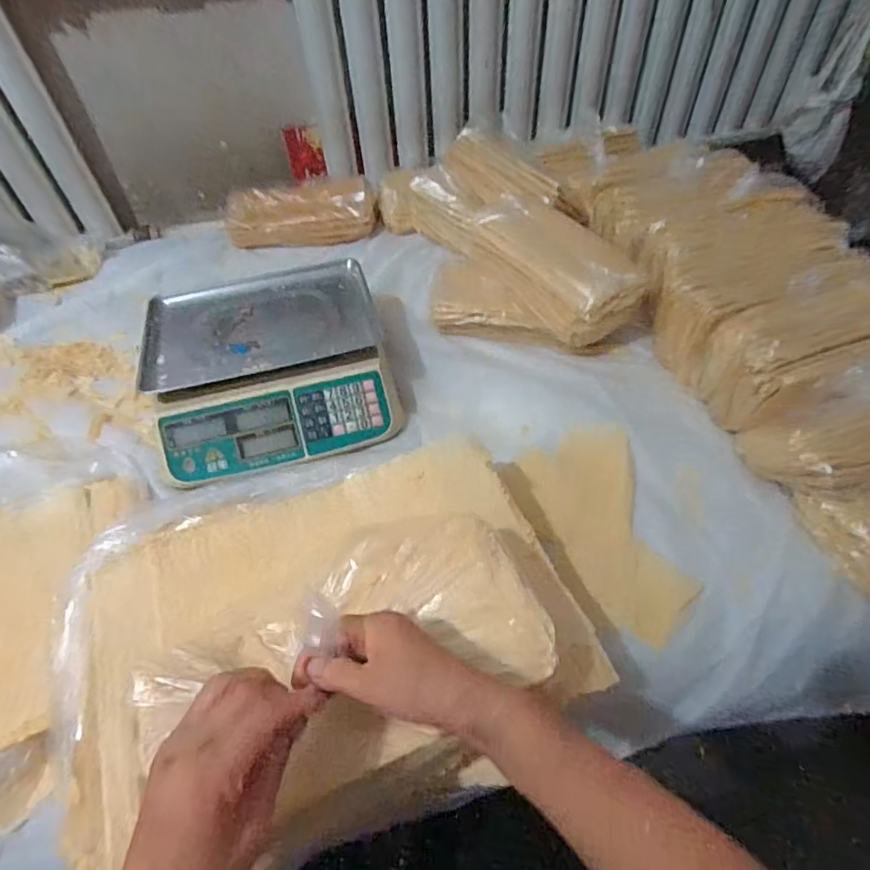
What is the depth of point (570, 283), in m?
0.82
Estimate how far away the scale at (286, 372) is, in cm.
78.3
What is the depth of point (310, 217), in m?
1.09
